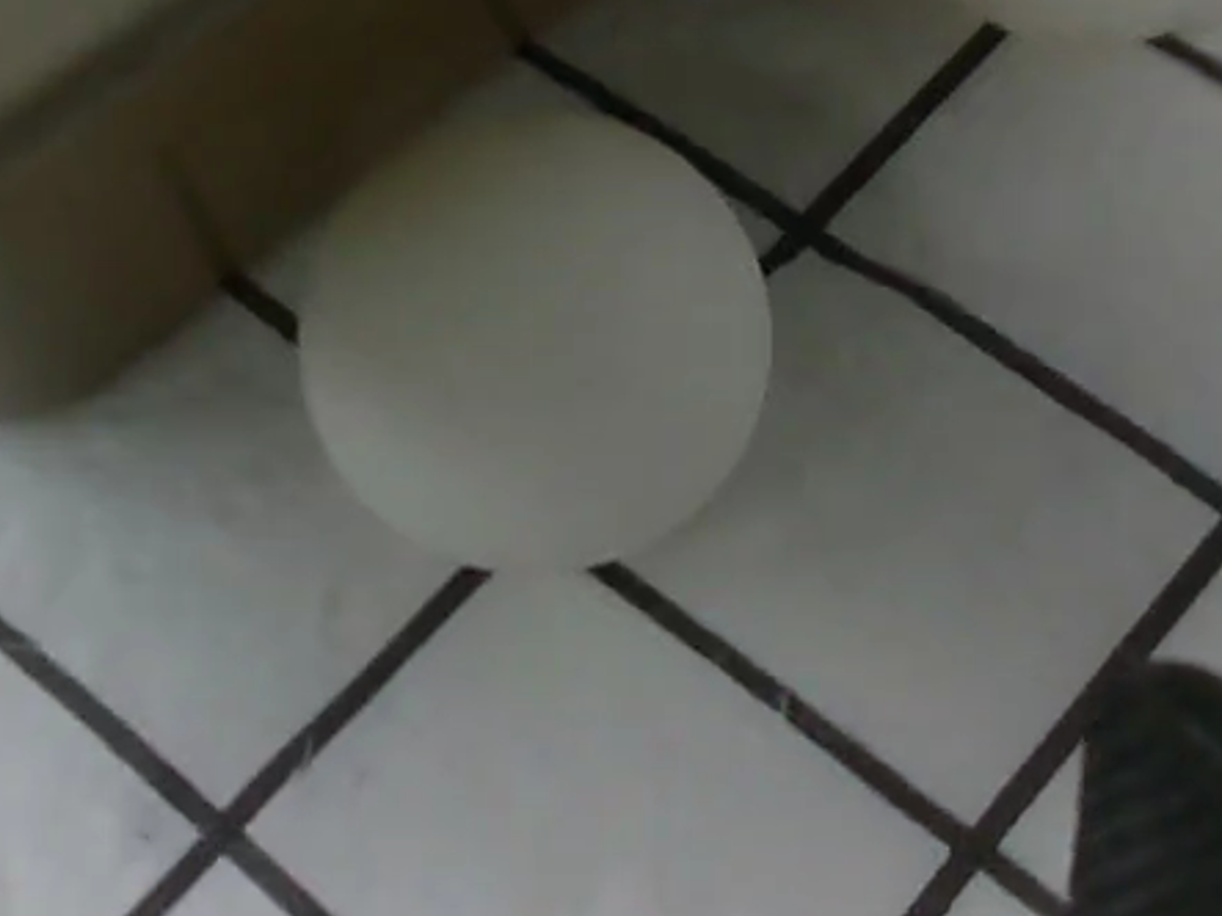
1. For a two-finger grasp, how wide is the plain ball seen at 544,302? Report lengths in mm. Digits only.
41
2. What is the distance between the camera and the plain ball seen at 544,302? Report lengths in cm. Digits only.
21.8
